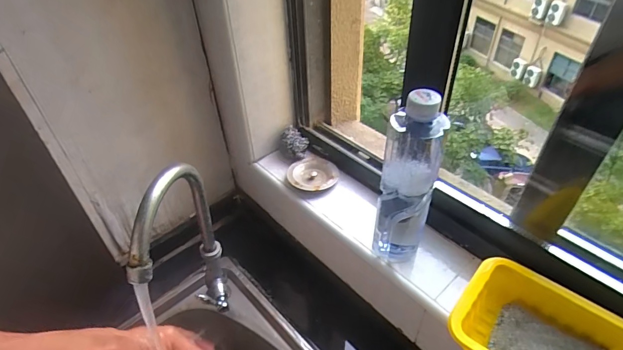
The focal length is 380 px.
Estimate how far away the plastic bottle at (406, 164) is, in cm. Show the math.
Edge pixels: (429, 89), (386, 261)
Actual size ≈ 21.2 cm
Size in pixels = sqrt((429 - 386)^2 + (261 - 89)^2) = 177 px
Depth = focal length * actual size / size in pixels = 380 * 21.2 / 177 = 45.5 cm
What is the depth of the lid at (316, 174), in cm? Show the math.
Edge pixels: (285, 174), (339, 174)
Actual size ≈ 9.0 cm
Size in pixels = 339 - 285 = 54 px
Depth = focal length * actual size / size in pixels = 380 * 9.0 / 54 = 63.3 cm
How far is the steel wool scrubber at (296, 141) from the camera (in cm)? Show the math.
Edge pixels: (282, 133), (305, 155)
Actual size ≈ 5.5 cm
Size in pixels = sqrt((305 - 282)^2 + (155 - 133)^2) = 32 px
Depth = focal length * actual size / size in pixels = 380 * 5.5 / 32 = 65.3 cm
